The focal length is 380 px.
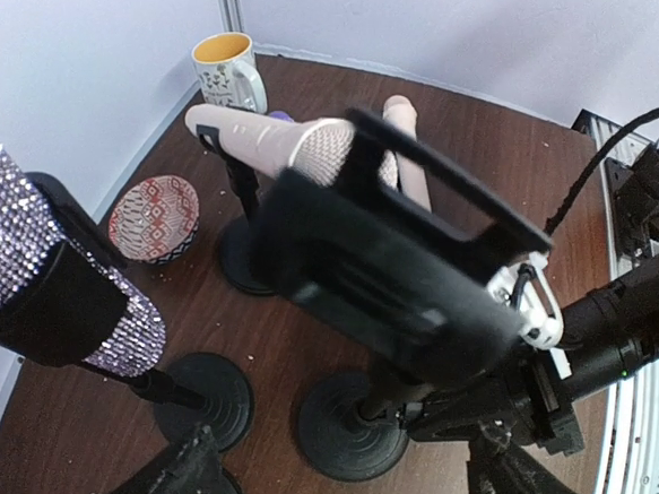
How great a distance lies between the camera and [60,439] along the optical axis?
331mm

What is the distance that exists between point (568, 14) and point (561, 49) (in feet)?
0.229

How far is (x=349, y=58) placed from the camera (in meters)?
0.690

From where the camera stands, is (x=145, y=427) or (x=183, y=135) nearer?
(x=145, y=427)

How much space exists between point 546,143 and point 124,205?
0.632m

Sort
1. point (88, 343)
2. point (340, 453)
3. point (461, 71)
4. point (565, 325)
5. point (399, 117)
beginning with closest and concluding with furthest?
point (88, 343)
point (565, 325)
point (340, 453)
point (399, 117)
point (461, 71)

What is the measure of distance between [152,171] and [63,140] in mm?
144

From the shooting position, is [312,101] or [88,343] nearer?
[88,343]

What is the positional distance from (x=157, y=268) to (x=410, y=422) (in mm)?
352

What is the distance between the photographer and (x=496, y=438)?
0.078 metres

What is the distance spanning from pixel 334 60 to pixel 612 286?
67.6 centimetres

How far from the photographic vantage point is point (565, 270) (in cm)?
42.7

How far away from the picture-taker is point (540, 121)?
1.869 ft

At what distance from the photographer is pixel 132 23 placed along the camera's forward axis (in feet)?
1.454

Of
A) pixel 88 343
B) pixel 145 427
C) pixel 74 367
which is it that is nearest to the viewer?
pixel 88 343

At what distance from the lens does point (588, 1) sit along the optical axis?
1.363ft

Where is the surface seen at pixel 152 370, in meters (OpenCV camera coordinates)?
(-0.125, 0.086, 0.239)

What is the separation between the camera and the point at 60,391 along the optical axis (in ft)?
1.178

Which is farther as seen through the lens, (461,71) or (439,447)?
(461,71)

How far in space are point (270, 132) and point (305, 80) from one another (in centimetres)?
46.9

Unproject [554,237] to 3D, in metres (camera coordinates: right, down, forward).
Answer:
(0.302, -0.012, 0.452)

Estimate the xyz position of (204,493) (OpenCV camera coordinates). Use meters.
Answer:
(-0.033, 0.064, 0.082)

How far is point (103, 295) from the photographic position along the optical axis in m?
0.098
